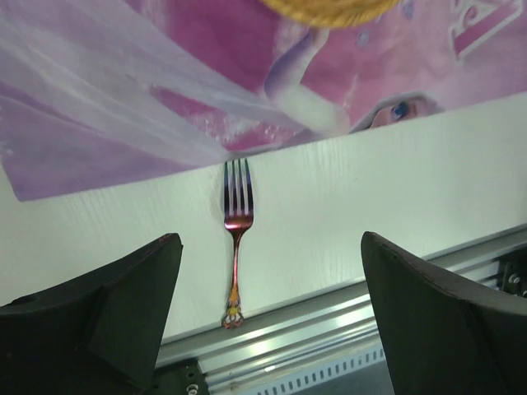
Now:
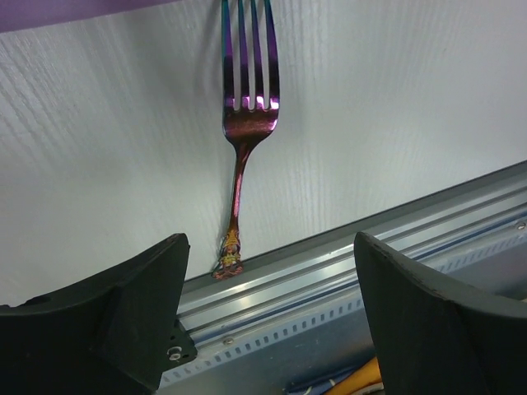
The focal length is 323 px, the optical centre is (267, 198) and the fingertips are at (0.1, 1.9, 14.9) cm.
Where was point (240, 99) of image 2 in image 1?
[233, 209]
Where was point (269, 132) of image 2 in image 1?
[250, 226]
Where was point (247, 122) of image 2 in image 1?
[237, 221]
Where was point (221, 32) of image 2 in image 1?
[224, 177]
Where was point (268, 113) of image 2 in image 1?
[247, 216]
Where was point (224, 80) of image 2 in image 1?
[224, 200]
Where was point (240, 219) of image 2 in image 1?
[239, 281]
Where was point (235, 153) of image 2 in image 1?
[232, 238]
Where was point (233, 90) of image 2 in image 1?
[229, 204]
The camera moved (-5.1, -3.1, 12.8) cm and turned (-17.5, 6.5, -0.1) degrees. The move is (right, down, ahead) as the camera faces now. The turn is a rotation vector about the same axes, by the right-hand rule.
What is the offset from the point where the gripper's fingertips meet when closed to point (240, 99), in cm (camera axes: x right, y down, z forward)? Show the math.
Same point in image 1: (233, 209)
Lens distortion: small
Without the rotation = (233, 209) rotated by (17.5, -6.5, 0.1) degrees = (193, 107)
Parallax in x = 193 - 240 = -47 px
Pixels from centre = 193 - 267 = -74 px
Depth = (focal length * move right - pixels from centre * move ahead) / parallax = (323 * (-5.1) - (-74) * 12.8) / (-47) = (-1647.3 - (-947.2)) / (-47) = -700.1 / (-47) = 14.9 cm
Right of the camera = (x - centre x) * depth / focal length = (240 - 267) * 14.9 / 323 = -1.2 cm
Down from the camera = (y - centre y) * depth / focal length = (99 - 198) * 14.9 / 323 = -4.6 cm
From the fingertips = (right, down, depth) - fingertips = (-1.2, -4.6, 14.9) - (0.1, 1.9, 14.9) = (-1.3, -6.5, 0.0) cm
Is that point where the fingertips would close? no
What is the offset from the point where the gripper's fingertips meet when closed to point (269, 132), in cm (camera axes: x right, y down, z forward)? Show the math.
Same point in image 1: (250, 226)
Lens distortion: small
Without the rotation = (250, 226) rotated by (17.5, -6.5, 0.1) degrees = (212, 126)
Parallax in x = 212 - 269 = -57 px
Pixels from centre = 212 - 267 = -55 px
Depth = (focal length * move right - pixels from centre * move ahead) / parallax = (323 * (-5.1) - (-55) * 12.8) / (-57) = (-1647.3 - (-704)) / (-57) = -943.3 / (-57) = 16.5 cm
Right of the camera = (x - centre x) * depth / focal length = (269 - 267) * 16.5 / 323 = 0.1 cm
Down from the camera = (y - centre y) * depth / focal length = (132 - 198) * 16.5 / 323 = -3.4 cm
From the fingertips = (right, down, depth) - fingertips = (0.1, -3.4, 16.5) - (0.1, 1.9, 14.9) = (0.0, -5.3, 1.6) cm
Is that point where the fingertips would close? no
